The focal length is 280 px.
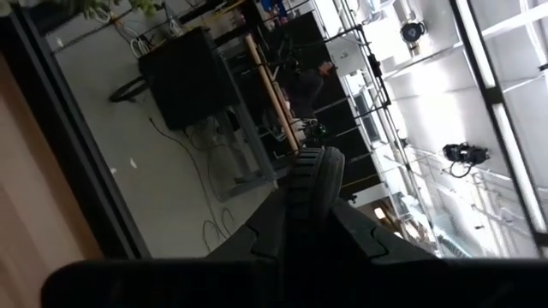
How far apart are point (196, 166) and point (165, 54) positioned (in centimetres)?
103.3

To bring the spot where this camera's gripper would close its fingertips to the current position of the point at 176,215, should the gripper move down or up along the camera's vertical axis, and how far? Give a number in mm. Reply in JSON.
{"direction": "down", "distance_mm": 413}

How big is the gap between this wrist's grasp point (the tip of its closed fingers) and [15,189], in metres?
0.20

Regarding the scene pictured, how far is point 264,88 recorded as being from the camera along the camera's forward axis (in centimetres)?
264.8

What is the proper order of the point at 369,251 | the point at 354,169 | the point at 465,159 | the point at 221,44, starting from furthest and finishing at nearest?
1. the point at 354,169
2. the point at 465,159
3. the point at 221,44
4. the point at 369,251

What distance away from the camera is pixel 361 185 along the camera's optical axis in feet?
14.49

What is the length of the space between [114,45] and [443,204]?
492.0 centimetres

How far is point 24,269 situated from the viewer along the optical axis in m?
0.17

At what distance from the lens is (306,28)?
3.39 metres

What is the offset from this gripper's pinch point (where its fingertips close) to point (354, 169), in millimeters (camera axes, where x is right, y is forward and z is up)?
(1209, 4206, -185)

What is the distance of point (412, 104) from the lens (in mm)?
4357

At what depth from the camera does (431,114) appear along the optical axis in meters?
4.03

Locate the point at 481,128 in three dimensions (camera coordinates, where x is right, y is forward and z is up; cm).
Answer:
(251.1, 334.5, 34.2)

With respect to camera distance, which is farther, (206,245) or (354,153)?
(354,153)

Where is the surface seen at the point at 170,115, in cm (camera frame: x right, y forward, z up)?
(-94.6, 249.3, 36.8)

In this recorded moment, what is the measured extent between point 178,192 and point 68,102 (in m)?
2.07

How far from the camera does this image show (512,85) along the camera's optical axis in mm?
2837

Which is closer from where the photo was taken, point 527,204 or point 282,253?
point 282,253

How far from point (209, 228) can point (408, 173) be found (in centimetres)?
338.3

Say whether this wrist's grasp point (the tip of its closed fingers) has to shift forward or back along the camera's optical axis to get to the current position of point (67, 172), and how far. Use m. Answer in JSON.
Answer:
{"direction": "forward", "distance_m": 0.110}

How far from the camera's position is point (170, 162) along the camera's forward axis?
2.27 meters

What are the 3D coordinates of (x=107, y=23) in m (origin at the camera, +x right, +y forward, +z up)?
(-1.349, 2.198, 1.069)

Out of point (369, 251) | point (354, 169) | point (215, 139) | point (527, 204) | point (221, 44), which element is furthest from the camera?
point (354, 169)

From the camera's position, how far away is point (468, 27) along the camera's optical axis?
2.05m

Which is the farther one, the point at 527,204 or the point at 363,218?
the point at 527,204

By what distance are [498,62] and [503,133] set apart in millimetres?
1291

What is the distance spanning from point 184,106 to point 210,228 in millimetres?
1108
